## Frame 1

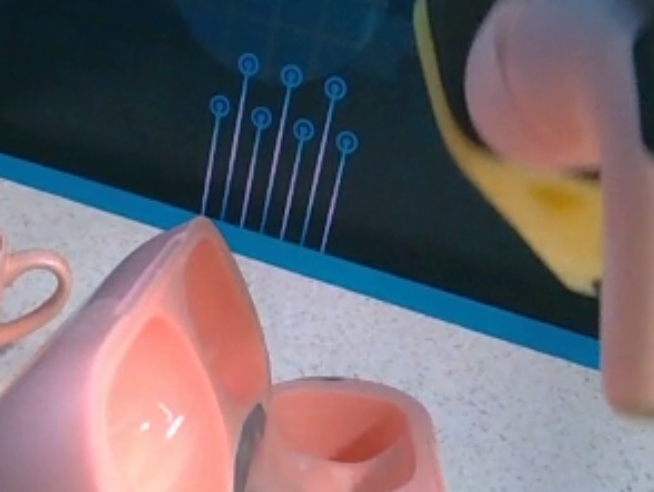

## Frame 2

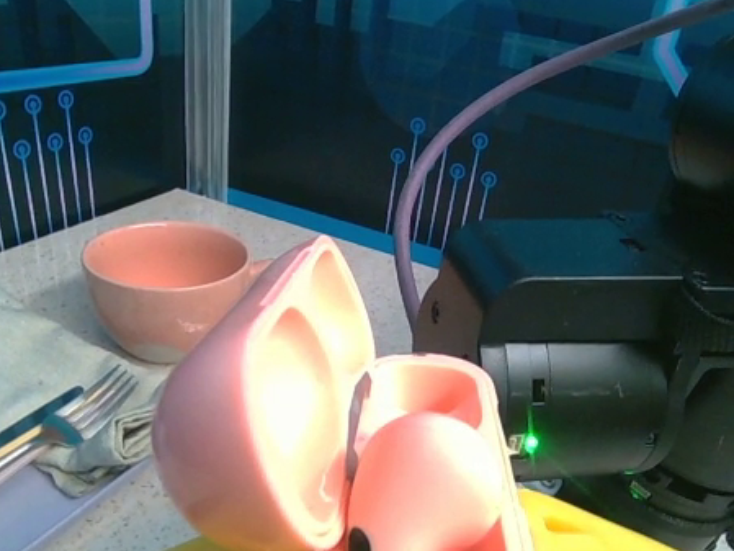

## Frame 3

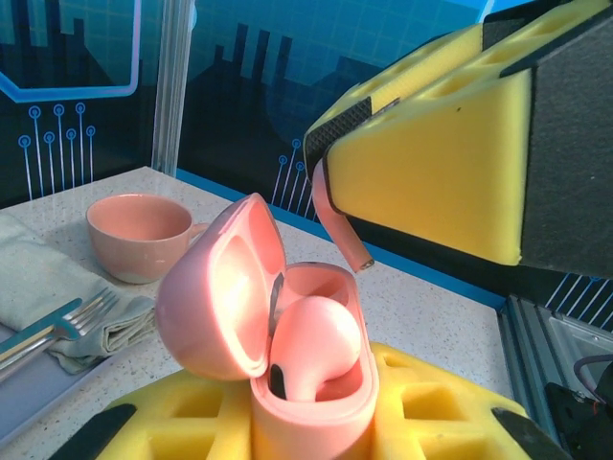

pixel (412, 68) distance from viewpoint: 4.0 inches
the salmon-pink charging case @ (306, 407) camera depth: 2.1 inches
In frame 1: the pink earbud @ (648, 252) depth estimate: 2.1 inches
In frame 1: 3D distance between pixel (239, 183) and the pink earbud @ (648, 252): 27.0 inches
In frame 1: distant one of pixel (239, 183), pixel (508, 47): pixel (239, 183)
